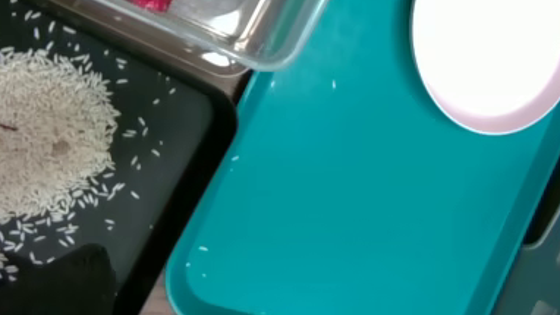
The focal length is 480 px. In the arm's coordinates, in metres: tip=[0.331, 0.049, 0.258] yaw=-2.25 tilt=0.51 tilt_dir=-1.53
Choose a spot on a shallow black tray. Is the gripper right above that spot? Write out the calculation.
Shallow black tray: at (192, 117)
Spot straight below the gripper: (196, 103)
Offset right in the image ~ -0.002 m
Offset up in the image ~ -0.010 m
Image right, in the arm's axes = (cos(yaw), sin(yaw)) = (cos(-2.25), sin(-2.25)) = (-0.628, -0.778)
Image up, in the arm's axes = (-sin(yaw), cos(yaw)) = (0.778, -0.628)
Move = offset right * image right + offset up * image up = -0.002 * (-0.628, -0.778) + (-0.010) * (0.778, -0.628) = (-0.007, 0.008) m
New position = tip + move = (0.331, 0.049) + (-0.007, 0.008) = (0.324, 0.057) m
Distance to move = sqrt((-0.007)**2 + 0.008**2) = 0.011 m
Lined up (within 0.02 m)? 0.011 < 0.02, so yes
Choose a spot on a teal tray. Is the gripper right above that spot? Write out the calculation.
Teal tray: at (339, 262)
Spot straight below the gripper: (196, 103)
Offset right in the image ~ 0.112 m
Offset up in the image ~ -0.139 m
Image right, in the arm's axes = (cos(yaw), sin(yaw)) = (cos(-2.25), sin(-2.25)) = (-0.628, -0.778)
Image up, in the arm's axes = (-sin(yaw), cos(yaw)) = (0.778, -0.628)
Move = offset right * image right + offset up * image up = 0.112 * (-0.628, -0.778) + (-0.139) * (0.778, -0.628) = (-0.178, 0.000) m
New position = tip + move = (0.331, 0.049) + (-0.178, 0.000) = (0.153, 0.049) m
Distance to move = sqrt((-0.178)**2 + 0.000**2) = 0.178 m
Lined up (within 0.02 m)? 0.178 >= 0.02, so no
